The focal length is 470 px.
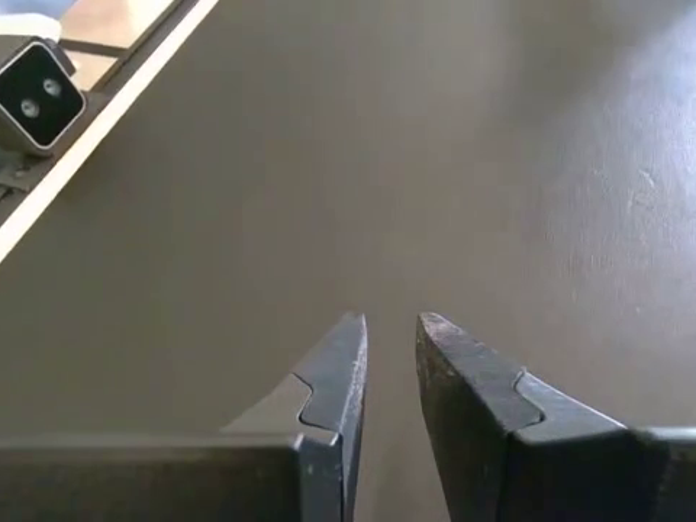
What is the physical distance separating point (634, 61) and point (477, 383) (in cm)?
28.9

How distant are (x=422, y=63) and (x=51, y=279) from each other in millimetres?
237

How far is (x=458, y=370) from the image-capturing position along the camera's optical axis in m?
0.08

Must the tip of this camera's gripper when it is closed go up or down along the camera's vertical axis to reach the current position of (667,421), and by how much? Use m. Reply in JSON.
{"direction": "down", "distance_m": 0.038}

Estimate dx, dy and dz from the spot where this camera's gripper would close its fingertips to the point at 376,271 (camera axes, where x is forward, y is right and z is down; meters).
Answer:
(0.101, 0.000, -0.014)

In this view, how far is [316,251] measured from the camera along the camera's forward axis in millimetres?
218

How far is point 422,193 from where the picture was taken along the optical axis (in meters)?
0.23

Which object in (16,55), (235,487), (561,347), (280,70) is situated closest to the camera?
(235,487)

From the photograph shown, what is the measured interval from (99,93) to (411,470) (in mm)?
282

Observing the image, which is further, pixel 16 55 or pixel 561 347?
pixel 16 55

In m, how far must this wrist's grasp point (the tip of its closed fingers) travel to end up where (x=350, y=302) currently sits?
0.09

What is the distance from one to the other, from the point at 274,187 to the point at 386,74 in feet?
0.35

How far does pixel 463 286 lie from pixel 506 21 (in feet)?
0.69

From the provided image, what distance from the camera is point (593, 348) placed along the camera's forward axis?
0.593ft

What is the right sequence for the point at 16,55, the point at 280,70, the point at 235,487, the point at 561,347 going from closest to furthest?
the point at 235,487
the point at 561,347
the point at 16,55
the point at 280,70

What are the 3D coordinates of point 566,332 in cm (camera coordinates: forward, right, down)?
(18.6, 8.7, 2.9)

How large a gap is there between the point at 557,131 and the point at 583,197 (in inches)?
1.85

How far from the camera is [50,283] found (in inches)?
8.72

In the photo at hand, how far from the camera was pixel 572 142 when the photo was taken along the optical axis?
0.795ft

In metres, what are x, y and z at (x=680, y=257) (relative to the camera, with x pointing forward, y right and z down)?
(0.200, 0.144, -0.002)

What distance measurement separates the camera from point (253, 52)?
31.4 cm

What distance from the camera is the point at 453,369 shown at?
0.254 feet

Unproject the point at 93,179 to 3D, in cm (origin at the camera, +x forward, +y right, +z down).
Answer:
(25.8, -13.8, -4.4)

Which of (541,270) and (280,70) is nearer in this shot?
(541,270)

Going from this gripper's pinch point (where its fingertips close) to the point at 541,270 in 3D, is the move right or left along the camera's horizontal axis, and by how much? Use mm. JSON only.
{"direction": "right", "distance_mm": 71}

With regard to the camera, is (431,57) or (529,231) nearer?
(529,231)

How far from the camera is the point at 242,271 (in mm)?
215
